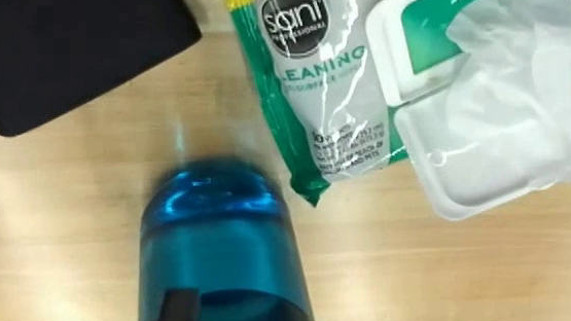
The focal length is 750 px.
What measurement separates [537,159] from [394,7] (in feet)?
0.34

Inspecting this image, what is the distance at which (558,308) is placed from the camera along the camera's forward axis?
55.8cm

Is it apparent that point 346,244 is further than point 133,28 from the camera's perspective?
Yes

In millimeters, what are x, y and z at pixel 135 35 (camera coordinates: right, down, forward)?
(-72, -59, 368)

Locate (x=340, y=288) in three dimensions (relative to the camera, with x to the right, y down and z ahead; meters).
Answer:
(0.037, 0.087, 0.508)

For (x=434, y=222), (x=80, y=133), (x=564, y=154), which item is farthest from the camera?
(x=434, y=222)

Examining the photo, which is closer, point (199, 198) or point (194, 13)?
point (194, 13)

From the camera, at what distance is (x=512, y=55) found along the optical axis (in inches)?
13.18

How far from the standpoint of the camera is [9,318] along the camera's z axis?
0.48 m

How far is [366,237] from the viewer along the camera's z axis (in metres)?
0.48

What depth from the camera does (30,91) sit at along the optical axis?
1.235 feet

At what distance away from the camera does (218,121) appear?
1.379ft

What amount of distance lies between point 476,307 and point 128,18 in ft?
1.07

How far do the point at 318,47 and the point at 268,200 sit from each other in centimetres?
11.9

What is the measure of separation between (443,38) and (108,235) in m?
0.23

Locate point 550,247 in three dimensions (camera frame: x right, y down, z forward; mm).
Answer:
(181, 60, 516)

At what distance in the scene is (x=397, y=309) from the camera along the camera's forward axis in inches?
20.85

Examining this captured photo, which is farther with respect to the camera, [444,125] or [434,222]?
[434,222]

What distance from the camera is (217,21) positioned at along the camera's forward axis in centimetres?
38.6

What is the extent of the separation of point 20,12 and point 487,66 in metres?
0.21

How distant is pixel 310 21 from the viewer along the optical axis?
0.33 meters

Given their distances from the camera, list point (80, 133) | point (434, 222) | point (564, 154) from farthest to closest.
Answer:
point (434, 222) → point (80, 133) → point (564, 154)
